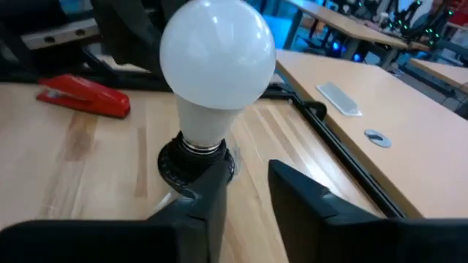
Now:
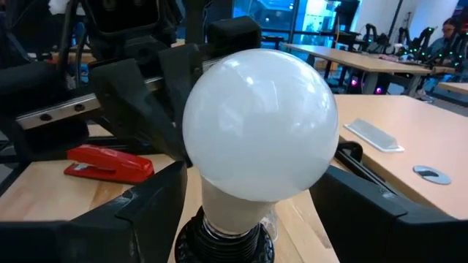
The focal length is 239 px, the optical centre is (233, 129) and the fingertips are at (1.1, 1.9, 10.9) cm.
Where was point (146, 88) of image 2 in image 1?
[148, 18]
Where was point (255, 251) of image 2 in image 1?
[221, 160]
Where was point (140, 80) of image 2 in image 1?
[142, 10]
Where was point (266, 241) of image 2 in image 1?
[230, 161]
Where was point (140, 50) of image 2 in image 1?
out of view
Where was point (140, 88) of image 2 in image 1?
[142, 19]
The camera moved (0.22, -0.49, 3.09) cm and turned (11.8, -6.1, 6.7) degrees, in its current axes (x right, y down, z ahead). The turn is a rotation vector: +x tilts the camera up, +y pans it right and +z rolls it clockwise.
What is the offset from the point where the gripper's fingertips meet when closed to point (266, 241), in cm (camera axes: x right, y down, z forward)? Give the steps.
In image 1: (230, 161)
Lens distortion: small
With the camera's turn undone = (230, 161) rotated by (-11.8, 6.1, -6.7) degrees = (263, 212)
Disparity in y = 212 - 241 = -29 px
Pixels from centre = 212 - 129 = 83 px
Depth = (focal length * move down - pixels from centre * move ahead) / disparity = (239 * (-0.49) - 83 * 3.09) / (-29) = (-117.11 - 256.47) / (-29) = -373.58 / (-29) = 12.9 cm
Right of the camera = (x - centre x) * depth / focal length = (266 - 233) * 12.9 / 239 = 1.8 cm
Down from the camera = (y - centre y) * depth / focal length = (241 - 129) * 12.9 / 239 = 6.0 cm
Offset = (right, down, depth) - fingertips = (1.8, 6.0, 12.9) - (1.1, 1.9, 10.9) = (0.7, 4.1, 2.0) cm
Is that point where the fingertips would close? no
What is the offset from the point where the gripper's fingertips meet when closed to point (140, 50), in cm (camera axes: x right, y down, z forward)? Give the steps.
In image 1: out of view, so can't triangulate
Depth ~ 16.9 cm
Right of the camera = (x - centre x) * depth / focal length = (140 - 233) * 16.9 / 239 = -6.6 cm
Down from the camera = (y - centre y) * depth / focal length = (50 - 129) * 16.9 / 239 = -5.6 cm
Offset = (right, down, depth) - fingertips = (-6.6, -5.6, 16.9) - (1.1, 1.9, 10.9) = (-7.7, -7.5, 6.0) cm
Is that point where the fingertips would close? no
